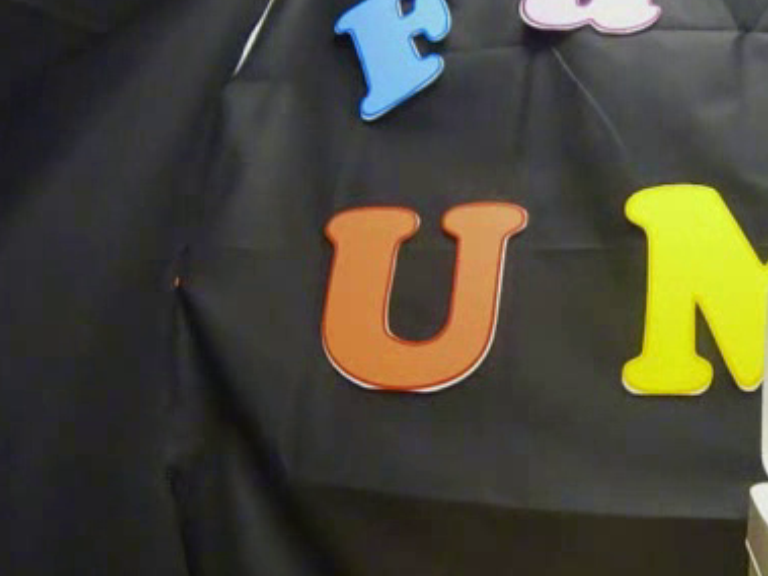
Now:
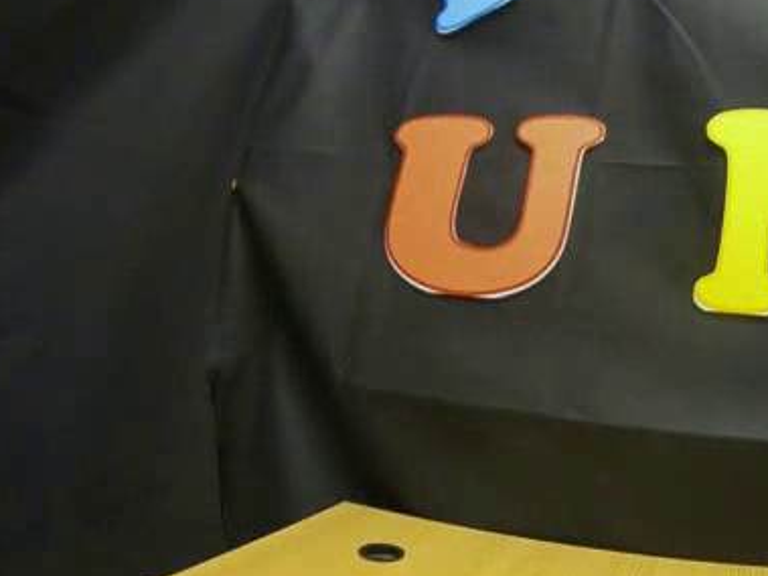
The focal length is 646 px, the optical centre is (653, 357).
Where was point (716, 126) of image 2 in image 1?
[634, 205]
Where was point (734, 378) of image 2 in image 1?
[666, 458]
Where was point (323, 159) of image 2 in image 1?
[259, 254]
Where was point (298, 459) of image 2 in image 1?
[258, 549]
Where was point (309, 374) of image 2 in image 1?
[262, 466]
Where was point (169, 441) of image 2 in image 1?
[136, 533]
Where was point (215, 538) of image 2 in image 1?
out of view
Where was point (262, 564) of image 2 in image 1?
out of view
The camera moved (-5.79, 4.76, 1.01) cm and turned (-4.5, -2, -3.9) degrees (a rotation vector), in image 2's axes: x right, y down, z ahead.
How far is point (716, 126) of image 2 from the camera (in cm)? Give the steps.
Same point in image 1: (634, 205)
Lens distortion: too large to triangulate
Depth ≈ 74.7 cm
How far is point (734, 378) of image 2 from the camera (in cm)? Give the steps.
Same point in image 1: (666, 458)
Lens distortion: too large to triangulate
Depth ≈ 72.5 cm
